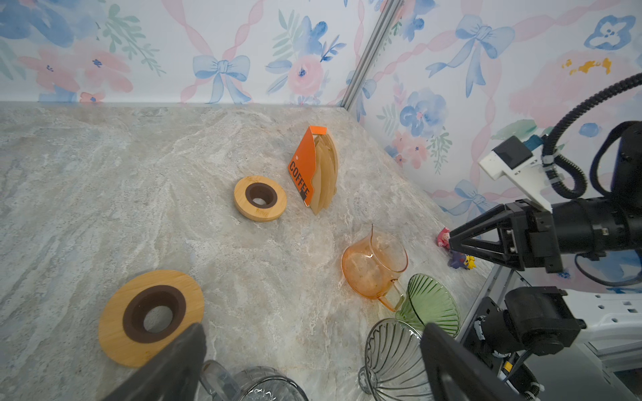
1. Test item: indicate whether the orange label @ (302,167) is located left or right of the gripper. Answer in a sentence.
Relative to the end effector, the orange label @ (302,167) falls on the left.
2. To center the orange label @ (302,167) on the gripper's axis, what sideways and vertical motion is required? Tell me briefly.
Move the gripper 2.5 centimetres left and 6.5 centimetres down.
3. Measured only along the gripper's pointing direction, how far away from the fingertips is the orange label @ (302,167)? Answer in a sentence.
Counting only the direction the gripper points, the orange label @ (302,167) is ahead of the jaw tips by 41.6 centimetres.
